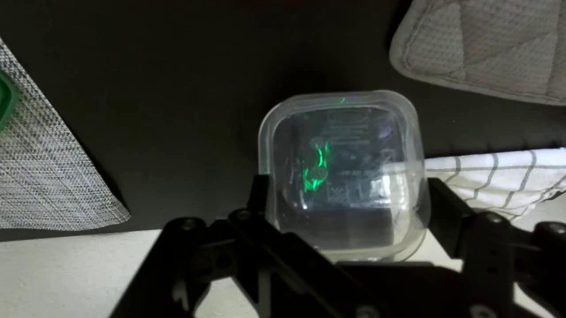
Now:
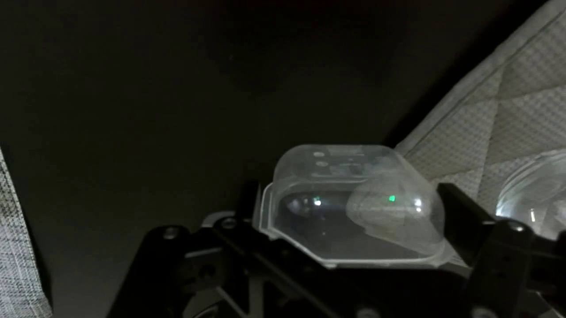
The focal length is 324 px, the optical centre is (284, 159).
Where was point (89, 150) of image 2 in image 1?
[92, 29]
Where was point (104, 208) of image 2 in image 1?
[133, 99]
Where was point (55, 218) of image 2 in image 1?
[93, 119]
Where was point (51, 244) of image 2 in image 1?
[100, 147]
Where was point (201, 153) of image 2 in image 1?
[209, 8]
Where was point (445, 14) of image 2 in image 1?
out of view
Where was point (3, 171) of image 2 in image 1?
[23, 73]
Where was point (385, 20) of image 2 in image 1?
out of view
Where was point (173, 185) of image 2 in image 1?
[191, 57]
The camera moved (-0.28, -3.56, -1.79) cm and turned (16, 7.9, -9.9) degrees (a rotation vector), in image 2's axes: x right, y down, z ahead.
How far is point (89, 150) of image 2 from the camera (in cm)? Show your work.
Match in image 1: (92, 29)
Lens distortion: small
Without the rotation = (92, 29) rotated by (-16, -7.9, 9.9) degrees = (65, 85)
Disparity in y = 85 − 150 = -65 px
Pixels from centre = 85 − 159 = -74 px
Depth = (focal length × move down − pixels from centre × move ahead) ÷ disparity = (324 × (-3.56) − (-74) × (-1.79)) ÷ (-65) = (-1153.44 − 132.46) ÷ (-65) = -1285.9 ÷ (-65) = 19.8 cm
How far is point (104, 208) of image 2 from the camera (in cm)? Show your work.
Match in image 1: (133, 99)
Lens distortion: small
Without the rotation = (133, 99) rotated by (-16, -7.9, 9.9) degrees = (85, 159)
Disparity in y = 159 − 208 = -49 px
Pixels from centre = 159 − 159 = 0 px
Depth = (focal length × move down − pixels from centre × move ahead) ÷ disparity = (324 × (-3.56) − 0 × (-1.79)) ÷ (-49) = (-1153.44 − 0) ÷ (-49) = -1153.44 ÷ (-49) = 23.5 cm
